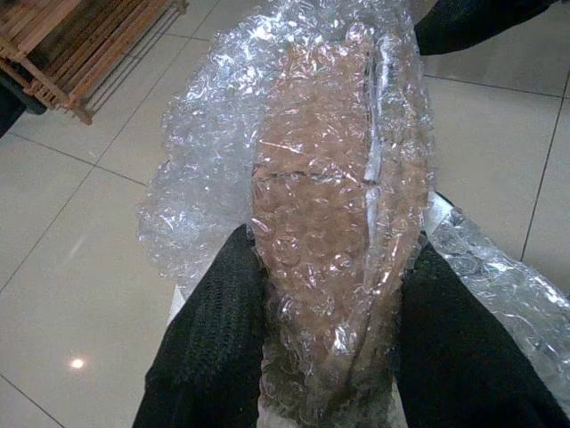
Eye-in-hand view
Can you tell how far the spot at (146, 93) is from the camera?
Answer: 1035 millimeters, roughly.
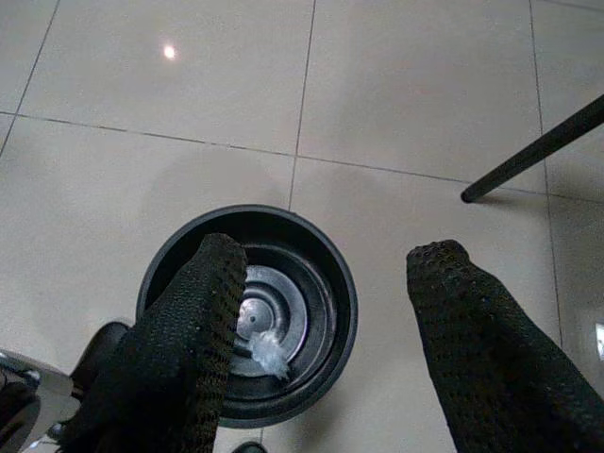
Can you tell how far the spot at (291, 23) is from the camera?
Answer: 778 millimeters, roughly.
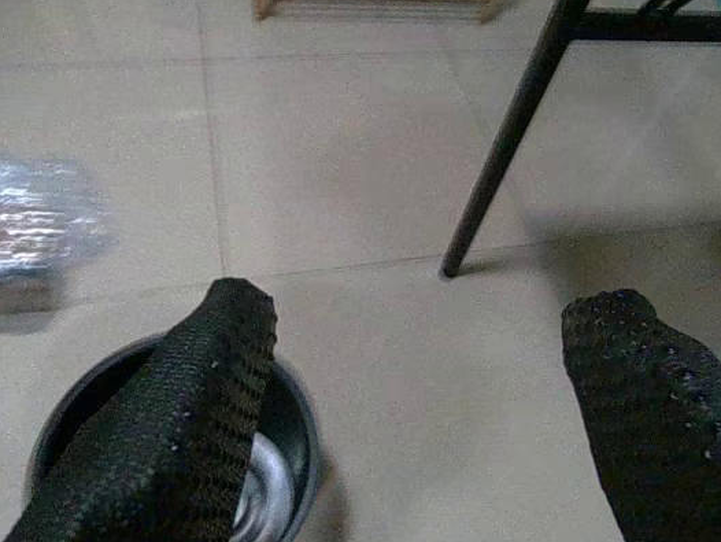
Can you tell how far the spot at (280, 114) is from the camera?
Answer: 1005 millimeters, roughly.
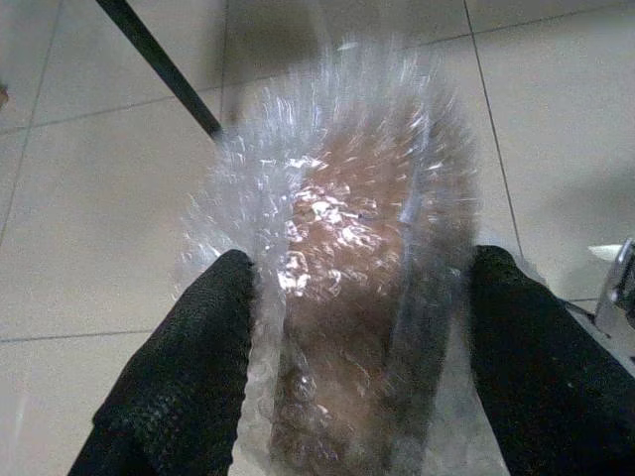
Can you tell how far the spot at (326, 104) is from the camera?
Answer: 95 millimeters, roughly.
